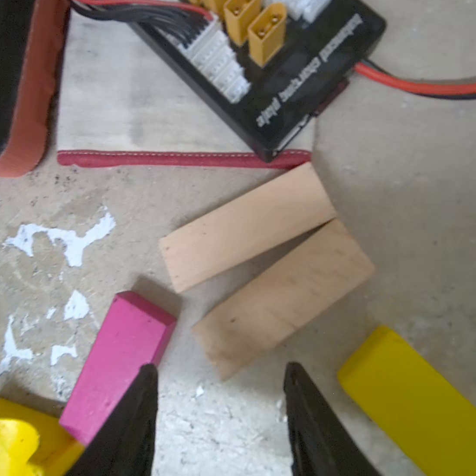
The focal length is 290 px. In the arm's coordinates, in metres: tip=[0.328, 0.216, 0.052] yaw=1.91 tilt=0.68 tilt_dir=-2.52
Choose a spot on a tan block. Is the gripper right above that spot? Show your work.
Tan block: at (282, 298)
Going straight down, the gripper lands at: (230, 357)
Error right in the picture ≈ 0.022 m
Error up in the picture ≈ 0.023 m
Picture right, in the arm's axes = (cos(yaw), sin(yaw)) = (cos(1.91), sin(1.91)) = (-0.333, 0.943)
Picture up, in the arm's axes = (-sin(yaw), cos(yaw)) = (-0.943, -0.333)
Move = error right * picture right + error up * picture up = 0.022 * (-0.333, 0.943) + 0.023 * (-0.943, -0.333) = (-0.029, 0.013) m
Target = tip + move = (0.328, 0.216) + (-0.029, 0.013) = (0.299, 0.229) m
Distance to move = sqrt((-0.029)^2 + 0.013^2) = 0.032 m
Lined up (within 0.02 m)? 0.032 >= 0.02, so no
